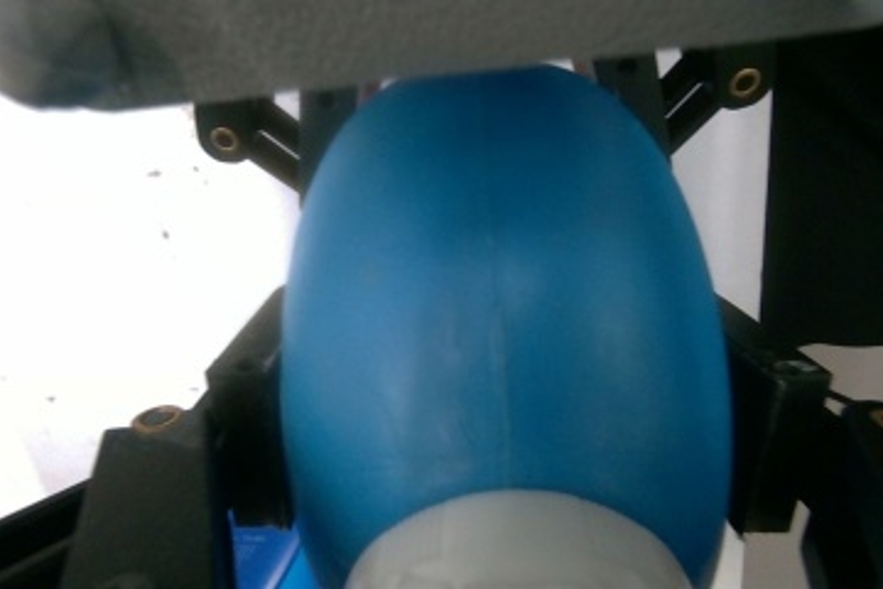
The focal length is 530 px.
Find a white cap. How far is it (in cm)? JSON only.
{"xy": [501, 538], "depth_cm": 5.4}
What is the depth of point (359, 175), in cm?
7.2
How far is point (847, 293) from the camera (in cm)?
34.3
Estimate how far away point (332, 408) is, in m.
0.066
